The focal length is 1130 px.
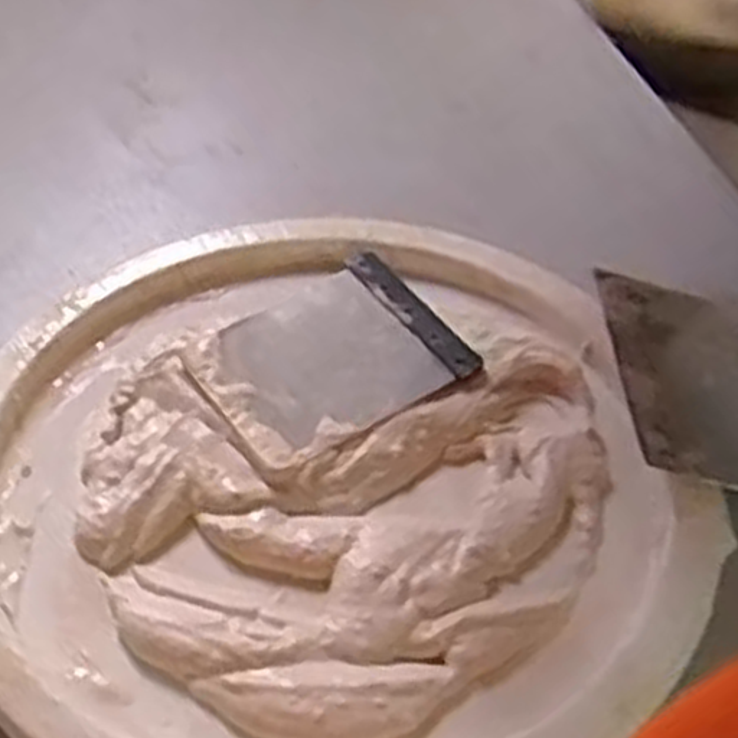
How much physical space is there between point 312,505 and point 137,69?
1.110ft

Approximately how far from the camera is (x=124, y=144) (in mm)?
615

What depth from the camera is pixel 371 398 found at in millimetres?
468

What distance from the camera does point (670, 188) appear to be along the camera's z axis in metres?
0.635

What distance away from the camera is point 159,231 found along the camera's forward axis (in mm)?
569

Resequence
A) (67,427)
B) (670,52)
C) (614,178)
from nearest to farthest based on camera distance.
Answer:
(67,427) < (614,178) < (670,52)

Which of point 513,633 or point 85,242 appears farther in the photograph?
point 85,242

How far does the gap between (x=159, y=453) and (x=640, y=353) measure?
0.670ft

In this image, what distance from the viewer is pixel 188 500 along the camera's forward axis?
0.434 meters

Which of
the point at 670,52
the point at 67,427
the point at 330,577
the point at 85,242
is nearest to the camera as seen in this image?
the point at 330,577

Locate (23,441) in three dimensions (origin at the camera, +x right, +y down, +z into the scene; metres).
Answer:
(-0.142, 0.030, 0.459)

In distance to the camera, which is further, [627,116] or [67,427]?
[627,116]

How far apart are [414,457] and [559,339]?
9.2 cm

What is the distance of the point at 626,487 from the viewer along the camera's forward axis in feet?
1.462

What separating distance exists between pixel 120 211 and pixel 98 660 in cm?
26.3

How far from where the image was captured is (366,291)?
50.1 cm

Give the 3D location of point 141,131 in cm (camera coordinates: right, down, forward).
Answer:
(-12.4, -12.9, 62.3)

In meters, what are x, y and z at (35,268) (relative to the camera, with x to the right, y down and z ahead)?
(-0.160, -0.048, 0.540)

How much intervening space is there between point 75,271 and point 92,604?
0.193 meters

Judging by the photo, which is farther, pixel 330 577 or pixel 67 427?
pixel 67 427

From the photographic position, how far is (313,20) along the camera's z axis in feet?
2.342

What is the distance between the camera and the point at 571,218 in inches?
23.85

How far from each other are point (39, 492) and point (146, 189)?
0.677ft
